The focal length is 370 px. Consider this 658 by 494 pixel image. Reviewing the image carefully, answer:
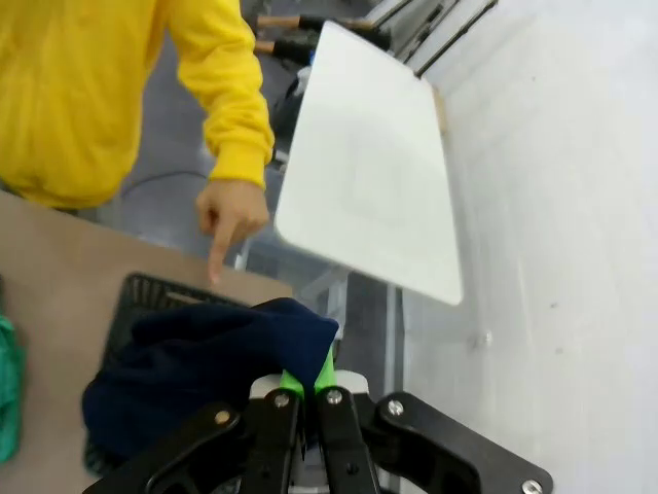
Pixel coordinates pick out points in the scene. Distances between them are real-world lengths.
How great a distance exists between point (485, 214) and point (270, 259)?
1.060m

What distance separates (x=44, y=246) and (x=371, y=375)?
5.230 feet

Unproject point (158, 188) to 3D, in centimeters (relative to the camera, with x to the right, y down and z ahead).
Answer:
(-82.4, -33.4, 167.0)

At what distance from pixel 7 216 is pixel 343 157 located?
86.3 centimetres

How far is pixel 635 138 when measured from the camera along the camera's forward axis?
3.344 ft

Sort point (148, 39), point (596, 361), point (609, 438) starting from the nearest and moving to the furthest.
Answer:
point (148, 39) → point (609, 438) → point (596, 361)

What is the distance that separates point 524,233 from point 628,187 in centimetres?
51.2

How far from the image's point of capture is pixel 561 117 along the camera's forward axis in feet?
4.562

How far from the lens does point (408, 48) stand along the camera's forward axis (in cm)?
218.6

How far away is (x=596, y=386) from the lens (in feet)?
3.086

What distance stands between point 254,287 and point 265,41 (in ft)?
8.248

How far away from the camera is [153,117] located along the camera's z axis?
181.0cm

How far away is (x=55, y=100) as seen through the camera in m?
0.483

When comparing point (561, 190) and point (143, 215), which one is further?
point (143, 215)

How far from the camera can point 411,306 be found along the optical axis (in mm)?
1992

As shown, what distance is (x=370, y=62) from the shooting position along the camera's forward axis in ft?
4.629

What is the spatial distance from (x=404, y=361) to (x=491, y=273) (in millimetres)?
656

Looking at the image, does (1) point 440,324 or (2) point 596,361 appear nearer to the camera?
(2) point 596,361

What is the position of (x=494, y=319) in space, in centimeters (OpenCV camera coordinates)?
(69.2, 25.8, 145.7)

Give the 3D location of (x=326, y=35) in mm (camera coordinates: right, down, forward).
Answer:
(-11, -908, 1348)

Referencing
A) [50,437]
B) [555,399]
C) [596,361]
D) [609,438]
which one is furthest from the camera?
[555,399]

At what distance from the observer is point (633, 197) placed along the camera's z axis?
3.277ft
